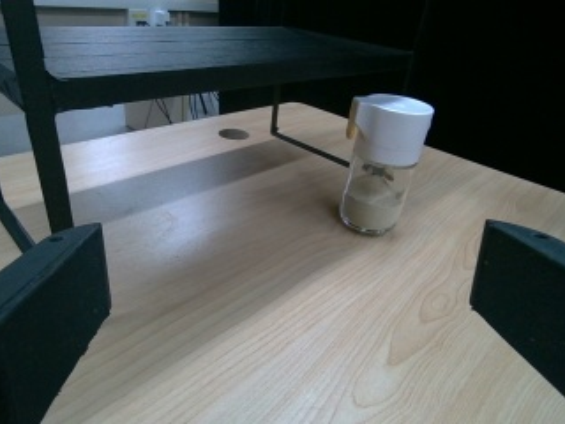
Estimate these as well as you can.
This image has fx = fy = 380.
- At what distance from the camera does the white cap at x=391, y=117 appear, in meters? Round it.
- 0.38 m
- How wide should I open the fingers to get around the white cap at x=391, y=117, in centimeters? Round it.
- 8 cm
